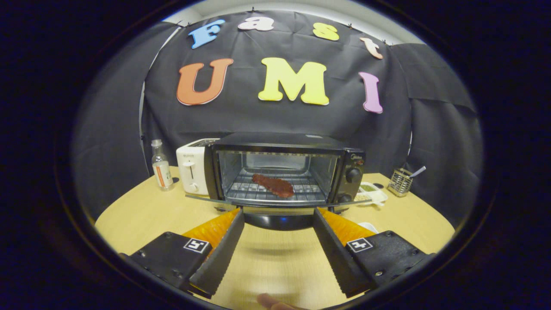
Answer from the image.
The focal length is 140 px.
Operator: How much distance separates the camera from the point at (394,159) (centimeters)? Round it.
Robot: 73 cm.
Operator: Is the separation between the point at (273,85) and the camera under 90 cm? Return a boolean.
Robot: True
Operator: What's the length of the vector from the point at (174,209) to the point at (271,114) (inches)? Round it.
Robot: 23 in.
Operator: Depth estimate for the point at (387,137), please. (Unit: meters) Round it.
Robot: 0.68 m.
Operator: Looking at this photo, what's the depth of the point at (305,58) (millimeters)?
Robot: 549 mm.
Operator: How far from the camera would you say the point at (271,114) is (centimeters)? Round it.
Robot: 60 cm.
